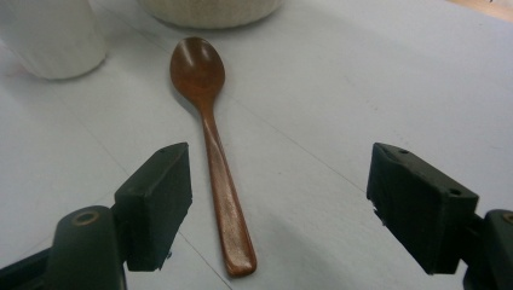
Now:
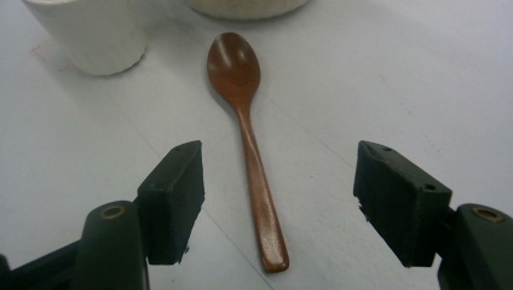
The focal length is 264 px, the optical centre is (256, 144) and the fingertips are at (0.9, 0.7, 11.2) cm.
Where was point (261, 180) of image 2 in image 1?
[225, 177]
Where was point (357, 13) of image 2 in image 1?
[319, 24]
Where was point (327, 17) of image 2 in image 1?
[291, 27]
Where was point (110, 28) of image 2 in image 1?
[64, 27]
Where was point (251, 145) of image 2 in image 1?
[214, 143]
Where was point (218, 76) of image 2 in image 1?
[181, 79]
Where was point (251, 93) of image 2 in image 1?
[215, 94]
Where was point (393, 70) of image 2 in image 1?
[357, 72]
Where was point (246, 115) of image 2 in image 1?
[209, 115]
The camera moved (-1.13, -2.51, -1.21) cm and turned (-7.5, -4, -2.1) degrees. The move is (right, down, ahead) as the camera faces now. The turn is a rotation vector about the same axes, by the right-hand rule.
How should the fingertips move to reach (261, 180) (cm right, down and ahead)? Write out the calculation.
In image 1: (225, 177)
Lens distortion: small
With the camera's turn undone = (225, 177) rotated by (7.5, 4, 2.1) degrees = (243, 141)
Parallax in y = 141 - 180 = -39 px
Pixels from centre = 141 - 144 = -3 px
Depth = (focal length * move down - pixels from centre * move ahead) / parallax = (264 * (-2.51) - (-3) * (-1.21)) / (-39) = (-662.64 - 3.63) / (-39) = -666.27 / (-39) = 17.1 cm
Right of the camera = (x - centre x) * depth / focal length = (261 - 256) * 17.1 / 264 = 0.3 cm
Down from the camera = (y - centre y) * depth / focal length = (180 - 144) * 17.1 / 264 = 2.3 cm
From the fingertips = (right, down, depth) - fingertips = (0.3, 2.3, 17.1) - (0.9, 0.7, 11.2) = (-0.6, 1.6, 5.9) cm
Between the fingers? no
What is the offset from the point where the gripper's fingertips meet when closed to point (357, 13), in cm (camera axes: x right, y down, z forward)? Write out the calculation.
In image 1: (319, 24)
Lens distortion: small
With the camera's turn undone = (319, 24) rotated by (7.5, 4, 2.1) degrees = (350, -21)
Parallax in y = -21 - 13 = -34 px
Pixels from centre = -21 - 144 = -165 px
Depth = (focal length * move down - pixels from centre * move ahead) / parallax = (264 * (-2.51) - (-165) * (-1.21)) / (-34) = (-662.64 - 199.65) / (-34) = -862.29 / (-34) = 25.4 cm
Right of the camera: about 9.9 cm
Down from the camera: about -12.7 cm
From the fingertips = (right, down, depth) - fingertips = (9.9, -12.7, 25.4) - (0.9, 0.7, 11.2) = (9.0, -13.4, 14.2) cm
Between the fingers? no
